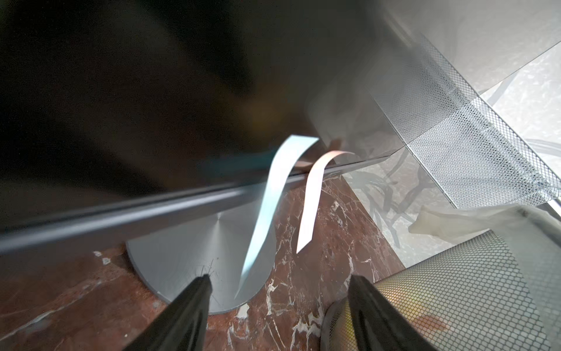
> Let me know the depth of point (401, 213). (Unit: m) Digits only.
0.684
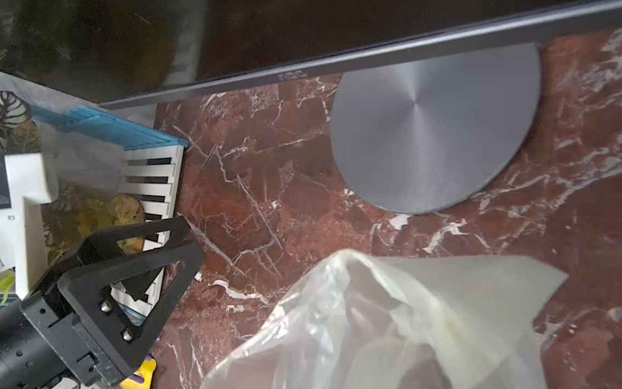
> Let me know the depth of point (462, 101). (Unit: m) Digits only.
0.330
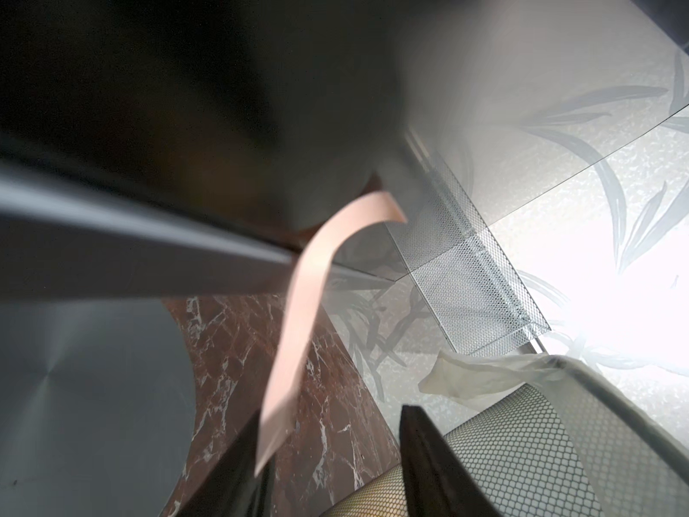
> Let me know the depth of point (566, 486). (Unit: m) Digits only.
0.159
